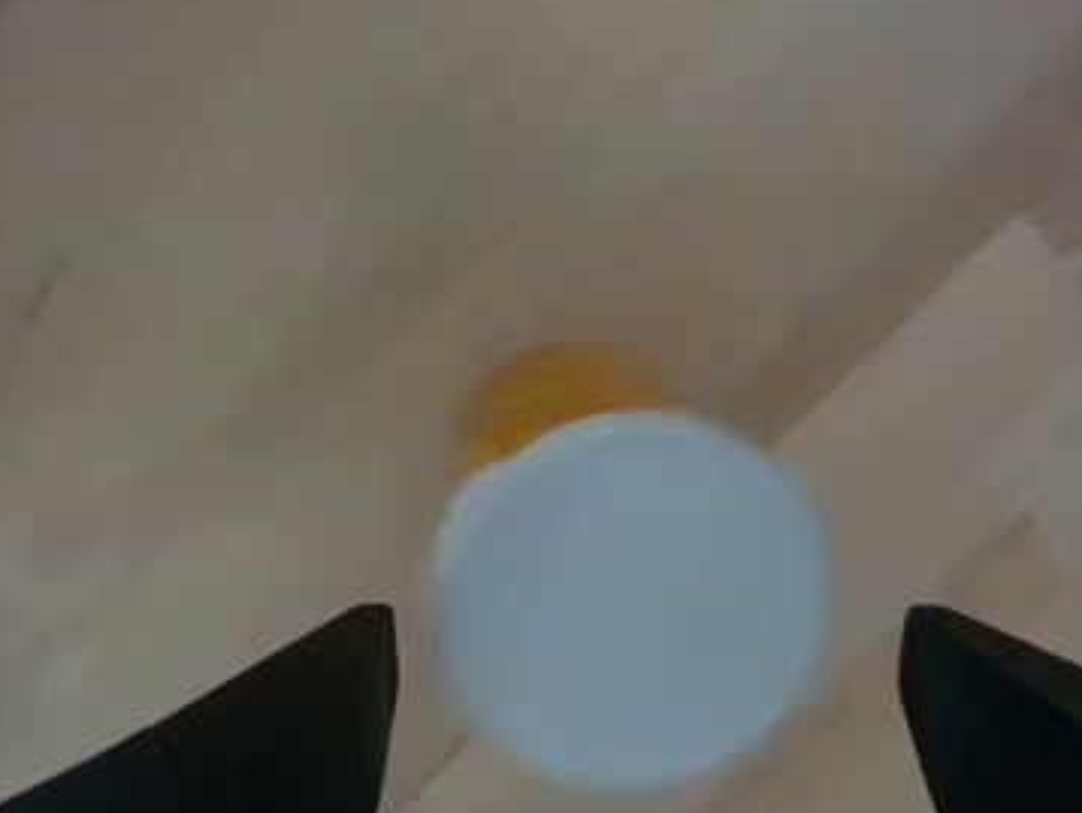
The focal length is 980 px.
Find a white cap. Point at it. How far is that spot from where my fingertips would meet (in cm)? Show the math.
Where the fingertips would meet: pixel (662, 655), depth ≈ 11.0 cm
White cap: pixel (633, 596), depth ≈ 11.1 cm
Ahead = object depth − fingertip depth = 11.1 − 11.0 = 0.1 cm
Right of the fingertips ≈ -0.3 cm
Down from the fingertips ≈ -0.6 cm
Total distance = √(ahead² + right² + down²) = √(0.1² + (-0.3)² + (-0.6)²) = 0.7 cm
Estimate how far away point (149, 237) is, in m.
0.154
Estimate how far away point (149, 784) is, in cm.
6.4
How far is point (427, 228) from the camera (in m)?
0.159
